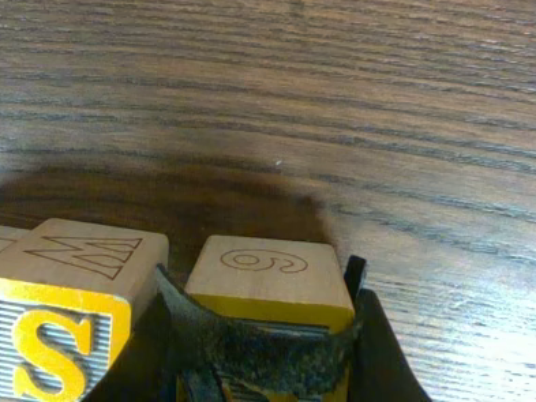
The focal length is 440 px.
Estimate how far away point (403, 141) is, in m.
0.101
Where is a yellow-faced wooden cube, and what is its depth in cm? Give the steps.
Position in the image: (266, 281)
Opposite edges: (189, 278), (347, 292)
Size in the image = √((347 - 189)² + (292 - 278)²) = 159 px
Real size ≈ 2.9 cm
Distance from the camera = focal length × real size / size in the image = 440 × 2.9 / 159 = 8.0 cm
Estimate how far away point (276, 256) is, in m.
0.094
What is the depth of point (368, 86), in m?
0.100
